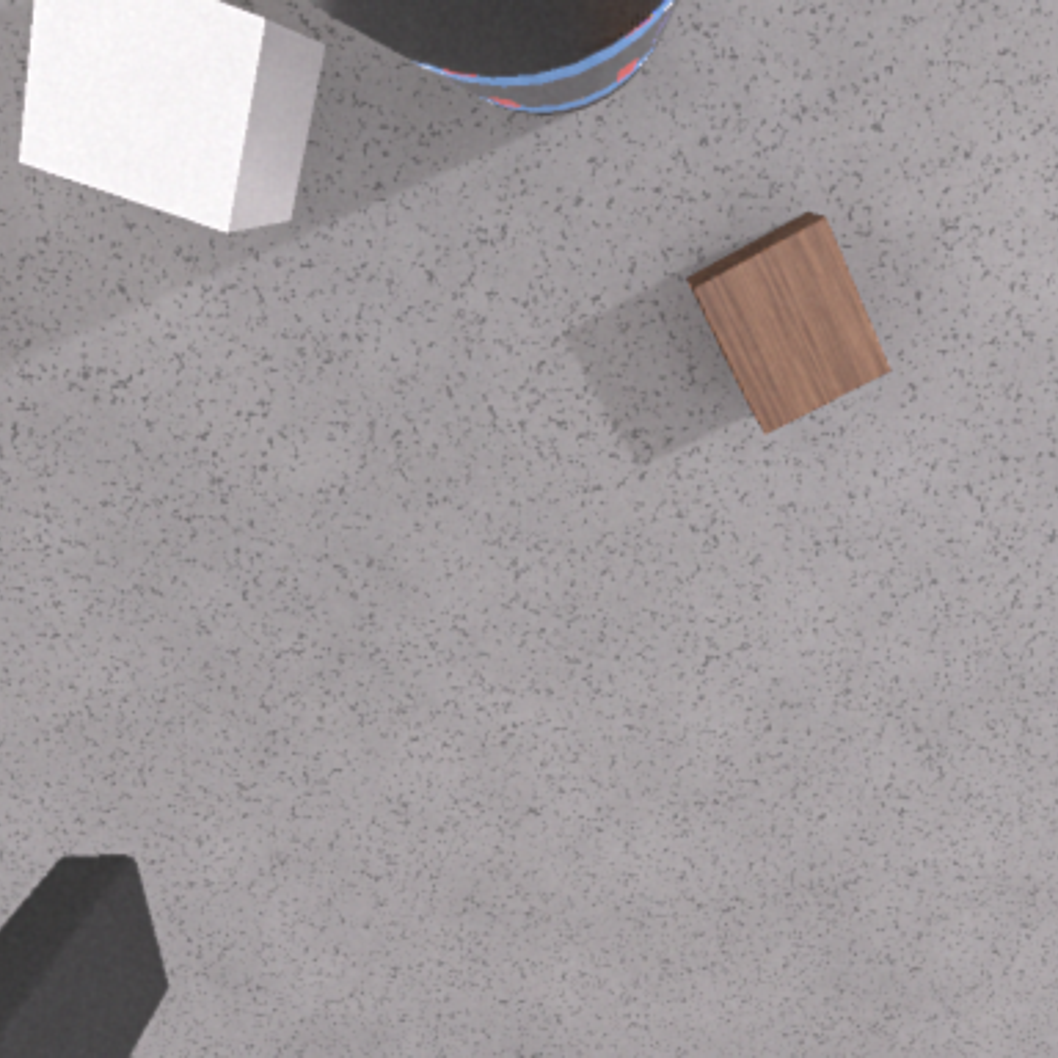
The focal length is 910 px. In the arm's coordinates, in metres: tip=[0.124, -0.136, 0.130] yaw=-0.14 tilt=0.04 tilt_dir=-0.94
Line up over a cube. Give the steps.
Cube: at (172, 106)
Going straight down, the gripper lands at: (612, 383)
Error right in the picture ≈ -0.092 m
Error up in the picture ≈ 0.073 m
Picture right, in the arm's axes = (cos(yaw), sin(yaw)) = (cos(-0.14), sin(-0.14)) = (0.990, -0.140)
Picture up, in the arm's axes = (-sin(yaw), cos(yaw)) = (0.140, 0.990)
Move = error right × picture right + error up × picture up = -0.092 × (0.990, -0.140) + 0.073 × (0.140, 0.990) = (-0.081, 0.085) m
Goal = tip + move = (0.124, -0.136) + (-0.081, 0.085) = (0.043, -0.051) m
Distance to move = √((-0.081)² + 0.085²) = 0.117 m
Lined up before the move (within 0.02 m)? 0.117 ≥ 0.02, so no
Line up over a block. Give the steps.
Block: at (789, 320)
Going straight down, the gripper lands at: (612, 383)
Error right in the picture ≈ 0.047 m
Error up in the picture ≈ 0.021 m
Picture right, in the arm's axes = (cos(yaw), sin(yaw)) = (cos(-0.14), sin(-0.14)) = (0.990, -0.140)
Picture up, in the arm's axes = (-sin(yaw), cos(yaw)) = (0.140, 0.990)
Move = error right × picture right + error up × picture up = 0.047 × (0.990, -0.140) + 0.021 × (0.140, 0.990) = (0.049, 0.014) m
Goal = tip + move = (0.124, -0.136) + (0.049, 0.014) = (0.173, -0.122) m
Distance to move = √(0.049² + 0.014²) = 0.051 m
Lined up before the move (within 0.02 m)? 0.051 ≥ 0.02, so no
